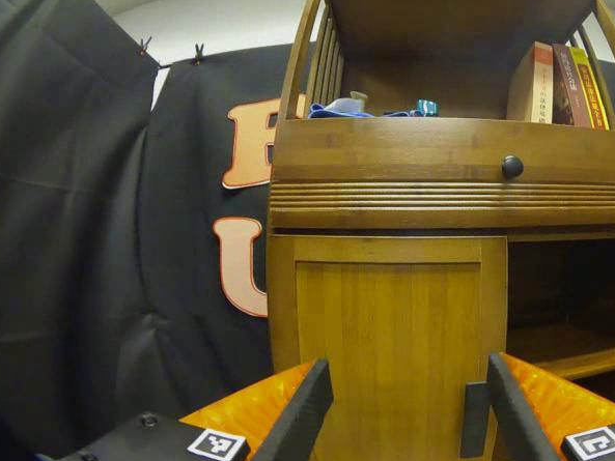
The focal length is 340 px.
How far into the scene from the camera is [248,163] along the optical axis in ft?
3.008

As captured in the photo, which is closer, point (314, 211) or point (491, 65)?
point (314, 211)

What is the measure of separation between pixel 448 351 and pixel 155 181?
96.9 centimetres

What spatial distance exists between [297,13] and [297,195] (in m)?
1.427

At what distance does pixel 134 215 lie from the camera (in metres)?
0.935

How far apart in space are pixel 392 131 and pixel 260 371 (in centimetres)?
87.1

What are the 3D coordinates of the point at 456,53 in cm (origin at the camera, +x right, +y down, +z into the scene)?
(34.7, -51.6, 66.5)

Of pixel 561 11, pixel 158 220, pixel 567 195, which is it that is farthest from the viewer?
pixel 158 220

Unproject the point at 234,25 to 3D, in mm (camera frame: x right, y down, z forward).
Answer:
(-454, -1117, 1342)

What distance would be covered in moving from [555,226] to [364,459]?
1.405 ft

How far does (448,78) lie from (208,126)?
737 mm

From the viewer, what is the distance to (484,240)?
1.049ft

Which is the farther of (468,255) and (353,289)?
(353,289)

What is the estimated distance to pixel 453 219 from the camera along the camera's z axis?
0.325m

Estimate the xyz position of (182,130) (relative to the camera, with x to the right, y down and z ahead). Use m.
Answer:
(-0.441, -0.360, 1.015)

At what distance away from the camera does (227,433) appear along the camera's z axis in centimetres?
8.8

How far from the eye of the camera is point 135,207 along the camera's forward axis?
0.942 meters

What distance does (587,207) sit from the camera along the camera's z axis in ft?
0.913

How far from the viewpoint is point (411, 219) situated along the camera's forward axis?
338mm

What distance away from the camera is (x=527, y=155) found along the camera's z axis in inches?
12.06

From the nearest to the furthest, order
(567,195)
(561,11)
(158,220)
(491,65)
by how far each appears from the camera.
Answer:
(567,195), (561,11), (491,65), (158,220)

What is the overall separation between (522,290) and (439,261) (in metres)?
0.393

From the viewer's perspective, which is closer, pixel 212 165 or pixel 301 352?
pixel 301 352
